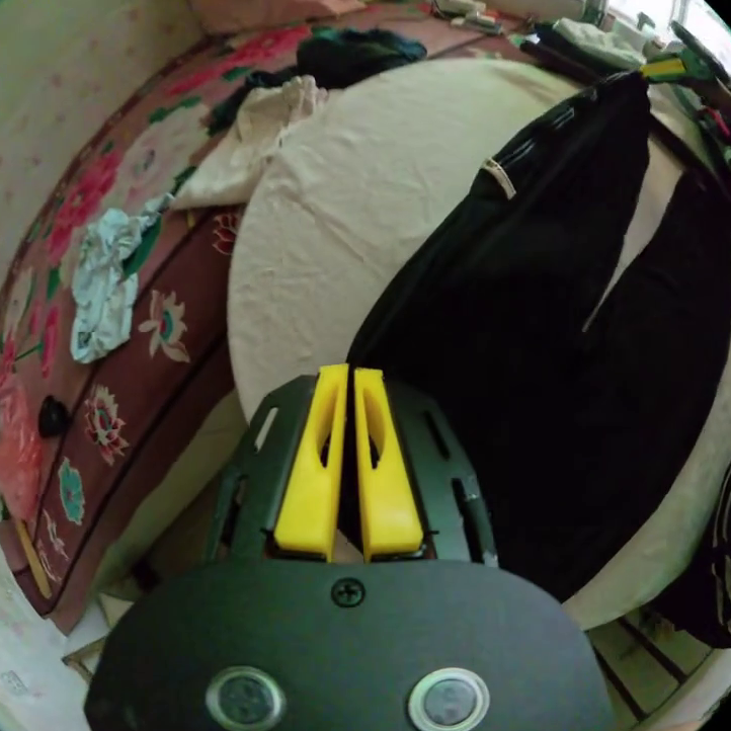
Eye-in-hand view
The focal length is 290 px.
distant one of pixel 487,147, pixel 124,282	pixel 124,282
pixel 128,306 z distance from camera (centimetres)	51.0
farther of pixel 166,207 and pixel 293,189	pixel 166,207
distance camera to pixel 368,137 (centimetres)	41.4
sensor-to-pixel 184,220 distance (centimetres)	52.9
